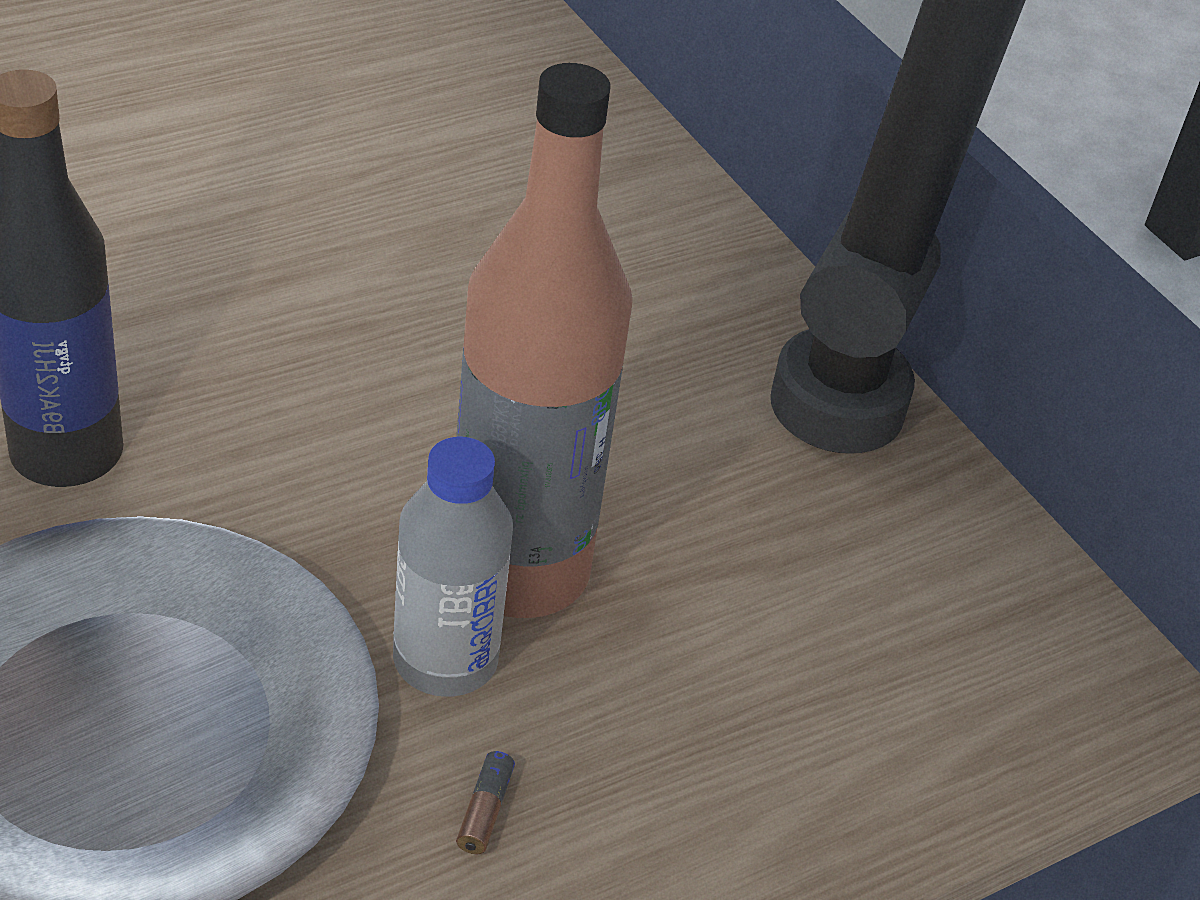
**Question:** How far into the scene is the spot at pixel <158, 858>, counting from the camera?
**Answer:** 86 centimeters

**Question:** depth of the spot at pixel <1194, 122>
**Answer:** 237 centimeters

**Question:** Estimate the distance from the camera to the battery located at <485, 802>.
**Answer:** 89 centimeters

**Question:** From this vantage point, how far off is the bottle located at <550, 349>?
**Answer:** 86 centimeters

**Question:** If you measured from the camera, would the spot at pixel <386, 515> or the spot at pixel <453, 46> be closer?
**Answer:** the spot at pixel <386, 515>

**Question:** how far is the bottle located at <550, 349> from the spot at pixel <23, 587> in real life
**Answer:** 30 centimeters

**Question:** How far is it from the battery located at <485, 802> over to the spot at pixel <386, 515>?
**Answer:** 20 centimeters

